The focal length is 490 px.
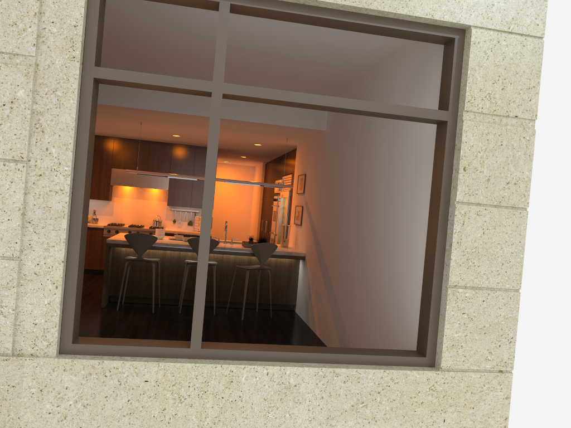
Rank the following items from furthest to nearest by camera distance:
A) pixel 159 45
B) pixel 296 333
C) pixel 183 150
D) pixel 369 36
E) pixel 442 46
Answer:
1. pixel 183 150
2. pixel 296 333
3. pixel 159 45
4. pixel 369 36
5. pixel 442 46

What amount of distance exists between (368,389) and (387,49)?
2.86 metres

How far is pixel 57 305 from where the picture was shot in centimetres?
279

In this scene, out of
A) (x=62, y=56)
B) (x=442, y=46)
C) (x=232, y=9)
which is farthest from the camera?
(x=442, y=46)

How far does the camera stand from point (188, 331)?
5.75 metres

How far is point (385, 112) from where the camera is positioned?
10.2 feet

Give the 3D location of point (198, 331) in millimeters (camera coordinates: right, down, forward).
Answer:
(-521, 708, 2969)

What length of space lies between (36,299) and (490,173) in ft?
9.30

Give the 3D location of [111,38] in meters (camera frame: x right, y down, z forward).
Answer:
(-1.65, -1.67, 4.70)

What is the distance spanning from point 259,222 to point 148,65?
6.94 metres

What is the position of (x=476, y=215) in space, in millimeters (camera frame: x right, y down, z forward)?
(1221, 12, 3161)

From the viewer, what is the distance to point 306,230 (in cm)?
708

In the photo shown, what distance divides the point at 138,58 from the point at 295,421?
4069mm

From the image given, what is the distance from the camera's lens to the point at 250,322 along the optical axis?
644cm

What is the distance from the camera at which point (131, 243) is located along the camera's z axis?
254 inches

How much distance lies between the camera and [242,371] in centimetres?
293

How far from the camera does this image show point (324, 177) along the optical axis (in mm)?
6385

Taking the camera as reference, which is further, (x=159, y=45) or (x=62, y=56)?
(x=159, y=45)

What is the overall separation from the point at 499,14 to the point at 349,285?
9.36ft

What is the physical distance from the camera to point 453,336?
3.16 metres

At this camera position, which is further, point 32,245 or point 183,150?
point 183,150

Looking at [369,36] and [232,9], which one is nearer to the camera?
[232,9]

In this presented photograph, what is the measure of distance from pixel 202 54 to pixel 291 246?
3888mm
